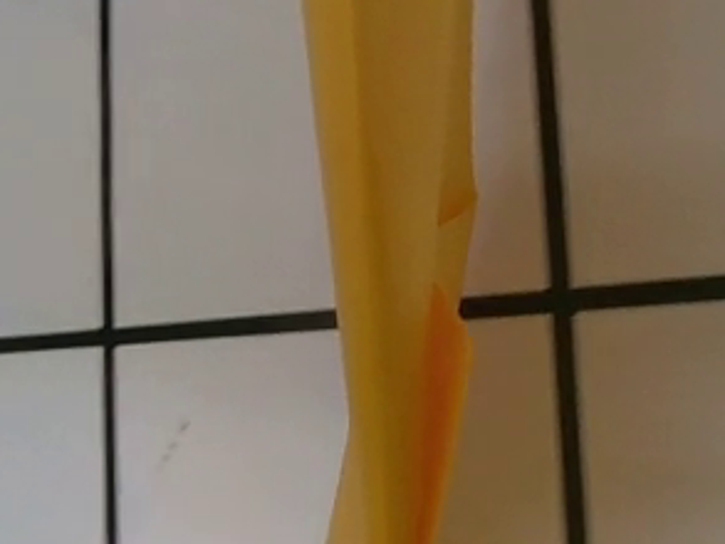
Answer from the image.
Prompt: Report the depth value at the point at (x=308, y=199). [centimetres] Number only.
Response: 18.5

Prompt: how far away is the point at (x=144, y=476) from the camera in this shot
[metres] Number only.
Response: 0.200

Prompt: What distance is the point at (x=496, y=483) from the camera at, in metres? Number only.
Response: 0.161

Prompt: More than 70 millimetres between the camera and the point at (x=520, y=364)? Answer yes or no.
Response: yes

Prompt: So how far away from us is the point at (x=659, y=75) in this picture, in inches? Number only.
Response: 6.0

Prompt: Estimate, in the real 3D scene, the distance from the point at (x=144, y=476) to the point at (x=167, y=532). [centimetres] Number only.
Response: 1.2

